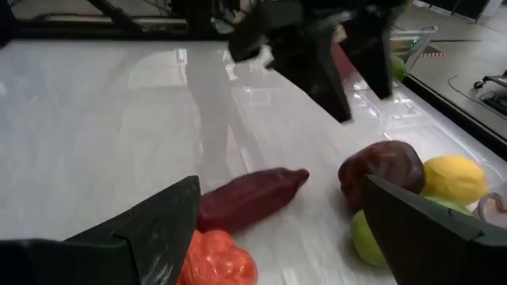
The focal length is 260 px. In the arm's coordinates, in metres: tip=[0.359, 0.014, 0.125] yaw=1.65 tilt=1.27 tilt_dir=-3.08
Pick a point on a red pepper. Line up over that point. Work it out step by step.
Red pepper: at (261, 191)
Going straight down, the gripper lands: below the image
Offset right in the image ≈ 0.002 m
Offset up in the image ≈ 0.084 m
Image right, in the arm's axes = (cos(yaw), sin(yaw)) = (cos(1.65), sin(1.65)) = (-0.079, 0.997)
Image up, in the arm's axes = (-sin(yaw), cos(yaw)) = (-0.997, -0.079)
Move = offset right × image right + offset up × image up = 0.002 × (-0.079, 0.997) + 0.084 × (-0.997, -0.079) = (-0.084, -0.005) m
Target = tip + move = (0.359, 0.014) + (-0.084, -0.005) = (0.275, 0.009) m
Distance to move = √((-0.084)² + (-0.005)²) = 0.084 m
Already lined up (within 0.02 m)? 0.084 ≥ 0.02, so no
